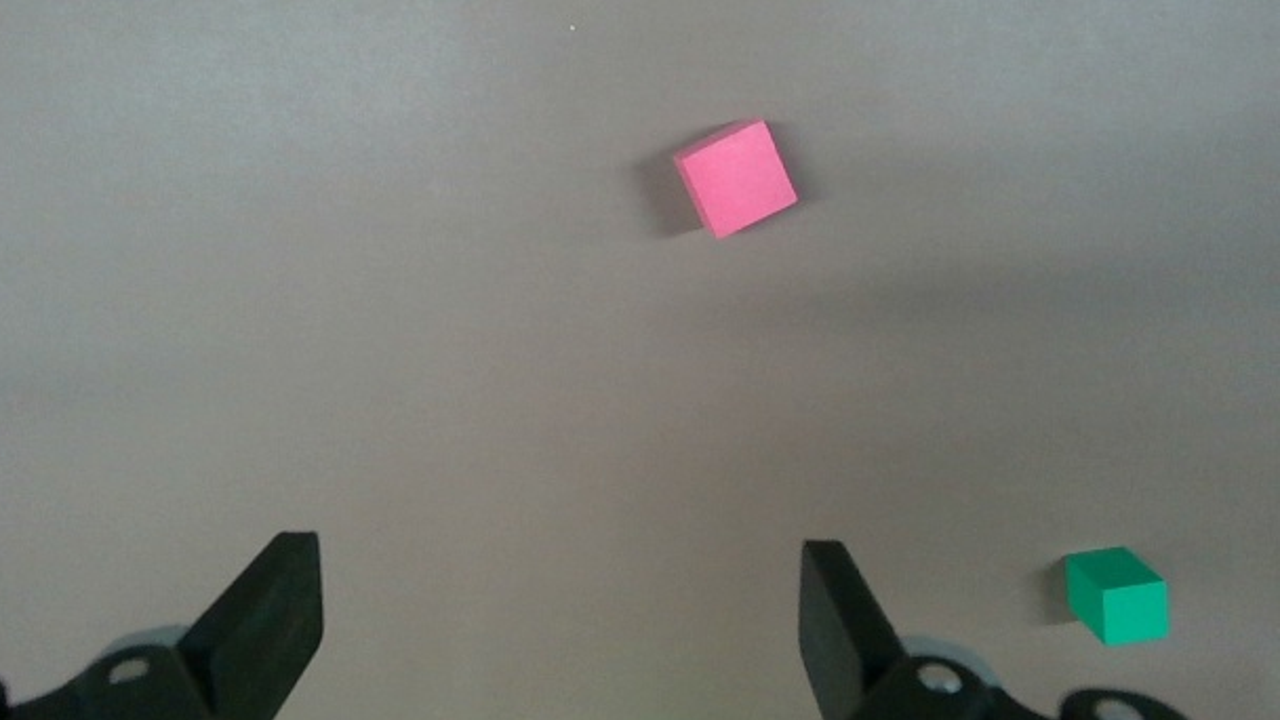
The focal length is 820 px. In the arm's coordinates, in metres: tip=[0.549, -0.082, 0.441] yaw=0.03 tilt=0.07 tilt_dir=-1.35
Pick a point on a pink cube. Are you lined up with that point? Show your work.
Pink cube: at (733, 180)
Going straight down, the gripper lands at: (590, 264)
Error right in the image ≈ 0.096 m
Error up in the image ≈ 0.063 m
Image right, in the arm's axes = (cos(yaw), sin(yaw)) = (cos(0.03), sin(0.03)) = (1.000, 0.030)
Image up, in the arm's axes = (-sin(yaw), cos(yaw)) = (-0.030, 1.000)
Move = error right × image right + error up × image up = 0.096 × (1.000, 0.030) + 0.063 × (-0.030, 1.000) = (0.094, 0.066) m
Goal = tip + move = (0.549, -0.082) + (0.094, 0.066) = (0.643, -0.016) m
Distance to move = √(0.094² + 0.066²) = 0.115 m
Lined up (within 0.02 m)? 0.115 ≥ 0.02, so no
